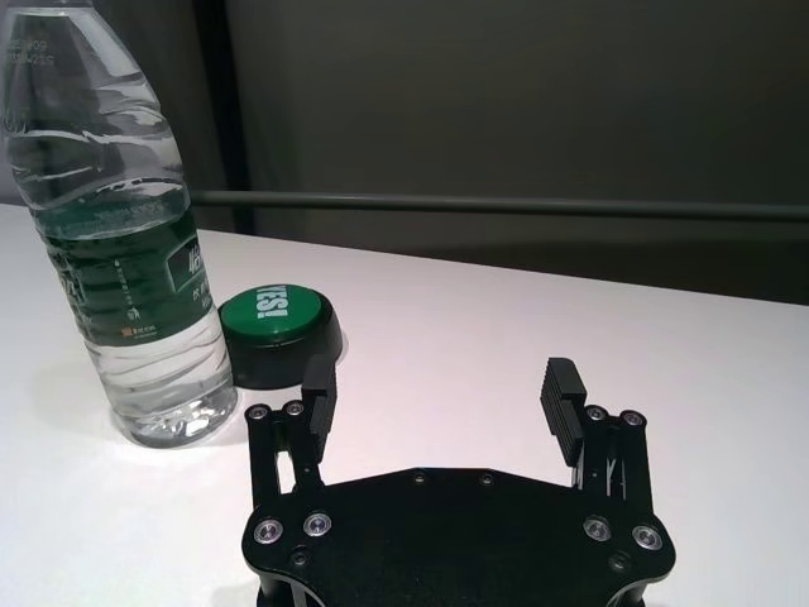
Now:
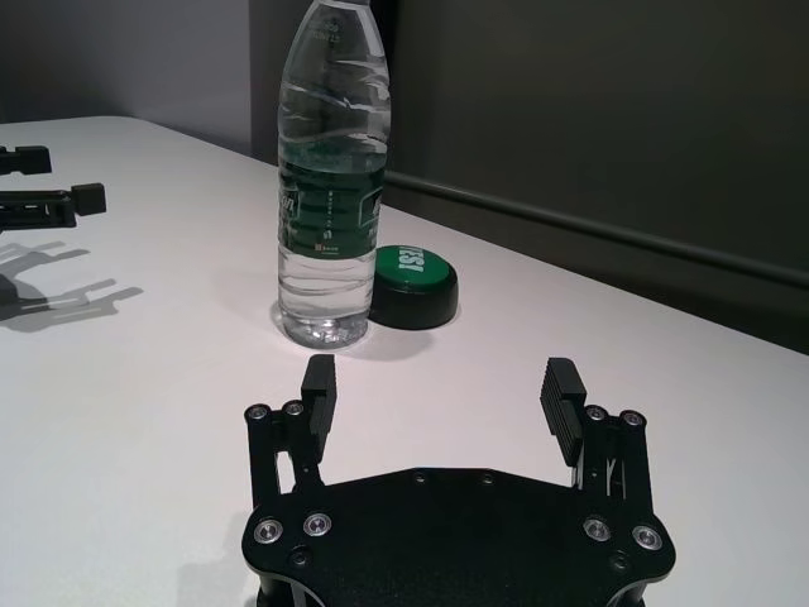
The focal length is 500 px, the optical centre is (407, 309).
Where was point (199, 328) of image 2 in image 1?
[12, 464]
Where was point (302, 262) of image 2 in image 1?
[116, 354]
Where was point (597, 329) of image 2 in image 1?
[504, 322]
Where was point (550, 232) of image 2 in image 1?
[444, 215]
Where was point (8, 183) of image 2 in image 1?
out of view
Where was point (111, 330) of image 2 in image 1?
out of view
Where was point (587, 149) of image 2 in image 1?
[458, 124]
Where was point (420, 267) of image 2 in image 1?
[283, 310]
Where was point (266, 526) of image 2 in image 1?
on the gripper
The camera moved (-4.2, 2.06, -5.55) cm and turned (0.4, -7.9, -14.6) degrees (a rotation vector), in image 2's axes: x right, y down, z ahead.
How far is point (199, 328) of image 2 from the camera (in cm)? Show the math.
Same point in image 1: (12, 464)
Lens distortion: small
With the camera's turn undone = (12, 464) rotated by (-0.4, 7.9, 14.6) degrees = (89, 366)
Disparity in x = 89 − 199 = -110 px
Pixels from centre = 89 − 407 = -318 px
Depth = (focal length × move right − pixels from centre × move ahead) ÷ disparity = (500 × (-4.2) − (-318) × (-5.55)) ÷ (-110) = (-2100 − 1764.9) ÷ (-110) = -3864.9 ÷ (-110) = 35.1 cm
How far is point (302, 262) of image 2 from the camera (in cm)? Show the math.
Same point in image 1: (116, 354)
Lens distortion: small
With the camera's turn undone = (116, 354) rotated by (-0.4, 7.9, 14.6) degrees = (199, 293)
Disparity in x = 199 − 302 = -103 px
Pixels from centre = 199 − 407 = -208 px
Depth = (focal length × move right − pixels from centre × move ahead) ÷ disparity = (500 × (-4.2) − (-208) × (-5.55)) ÷ (-103) = (-2100 − 1154.4) ÷ (-103) = -3254.4 ÷ (-103) = 31.6 cm
